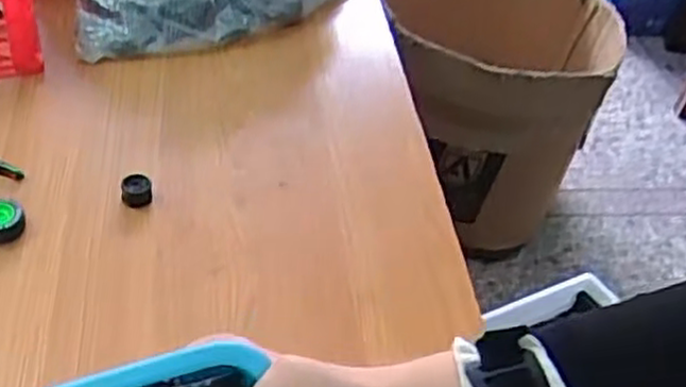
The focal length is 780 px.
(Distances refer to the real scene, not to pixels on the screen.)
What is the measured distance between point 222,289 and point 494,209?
0.96 metres

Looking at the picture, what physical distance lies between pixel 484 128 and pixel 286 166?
27.38 inches

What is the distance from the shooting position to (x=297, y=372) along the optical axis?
42.2 centimetres

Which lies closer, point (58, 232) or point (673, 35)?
point (58, 232)

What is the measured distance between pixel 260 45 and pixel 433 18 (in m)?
0.53

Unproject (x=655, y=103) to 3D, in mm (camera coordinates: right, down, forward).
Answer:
(756, -222, 2147)

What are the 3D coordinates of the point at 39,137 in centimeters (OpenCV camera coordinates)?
(-37.5, -7.0, 91.5)

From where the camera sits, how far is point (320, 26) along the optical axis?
1096 millimetres

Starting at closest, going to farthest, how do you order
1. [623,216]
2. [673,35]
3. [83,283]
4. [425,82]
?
1. [83,283]
2. [425,82]
3. [623,216]
4. [673,35]

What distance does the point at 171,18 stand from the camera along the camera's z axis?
1022mm

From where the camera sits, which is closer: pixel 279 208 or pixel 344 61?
pixel 279 208

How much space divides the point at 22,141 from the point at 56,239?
19.0 centimetres

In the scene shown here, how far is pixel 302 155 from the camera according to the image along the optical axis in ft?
3.00

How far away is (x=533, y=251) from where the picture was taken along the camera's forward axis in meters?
1.80

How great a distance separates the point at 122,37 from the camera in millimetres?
1013

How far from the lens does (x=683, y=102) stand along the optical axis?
84.91 inches

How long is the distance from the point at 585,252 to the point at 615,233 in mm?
90

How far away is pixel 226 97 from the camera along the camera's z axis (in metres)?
1.03

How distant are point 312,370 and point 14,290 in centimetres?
45.6

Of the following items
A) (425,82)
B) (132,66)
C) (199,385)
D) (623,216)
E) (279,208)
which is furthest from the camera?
(623,216)

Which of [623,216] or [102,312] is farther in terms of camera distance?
[623,216]

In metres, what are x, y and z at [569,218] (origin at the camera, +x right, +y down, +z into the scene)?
(0.498, 0.058, 1.911)

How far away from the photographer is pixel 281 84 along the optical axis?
41.52 inches
